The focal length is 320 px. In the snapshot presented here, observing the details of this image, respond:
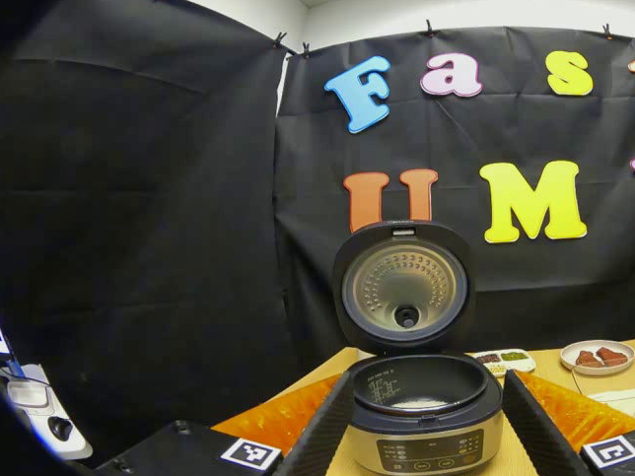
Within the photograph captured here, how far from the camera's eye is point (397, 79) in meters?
1.04

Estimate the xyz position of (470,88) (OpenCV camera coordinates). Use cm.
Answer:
(50.0, -63.2, 91.9)

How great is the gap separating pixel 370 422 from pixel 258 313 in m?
0.82

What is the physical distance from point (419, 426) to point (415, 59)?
1294mm

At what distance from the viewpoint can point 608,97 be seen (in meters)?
0.66

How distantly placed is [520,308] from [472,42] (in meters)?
1.16

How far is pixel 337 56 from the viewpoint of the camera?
1.14m

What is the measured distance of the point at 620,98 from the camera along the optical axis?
623 millimetres

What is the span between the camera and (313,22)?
4.548ft

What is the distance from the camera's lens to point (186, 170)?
2.951 ft

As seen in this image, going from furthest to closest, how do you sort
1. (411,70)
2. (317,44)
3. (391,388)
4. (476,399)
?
1. (317,44)
2. (411,70)
3. (391,388)
4. (476,399)

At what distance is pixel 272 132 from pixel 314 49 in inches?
21.14

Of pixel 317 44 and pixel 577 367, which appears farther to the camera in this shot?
pixel 317 44

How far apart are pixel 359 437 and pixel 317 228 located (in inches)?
34.54

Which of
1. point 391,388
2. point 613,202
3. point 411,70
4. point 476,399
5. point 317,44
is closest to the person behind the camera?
point 476,399

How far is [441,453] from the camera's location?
25.6cm

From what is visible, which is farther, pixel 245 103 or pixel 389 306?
pixel 245 103

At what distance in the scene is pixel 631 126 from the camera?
607 millimetres

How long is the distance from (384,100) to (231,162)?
0.61 metres

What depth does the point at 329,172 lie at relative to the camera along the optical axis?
1.13 m

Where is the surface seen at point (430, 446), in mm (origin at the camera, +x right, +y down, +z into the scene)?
(96, 263, 258)

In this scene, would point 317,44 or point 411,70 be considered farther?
point 317,44

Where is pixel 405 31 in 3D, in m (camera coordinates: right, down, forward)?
(0.270, -1.010, 1.041)
